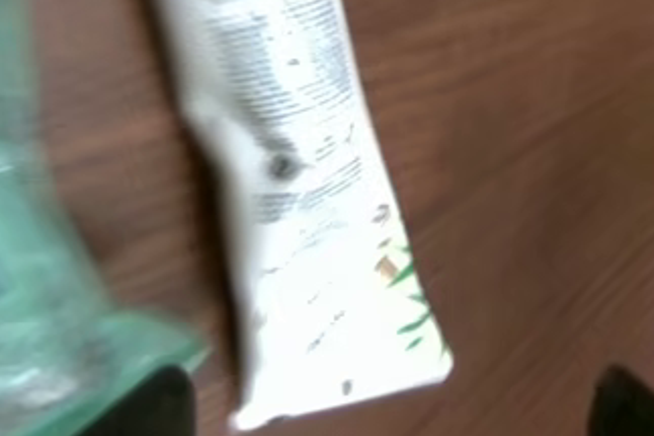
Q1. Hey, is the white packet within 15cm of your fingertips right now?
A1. Yes.

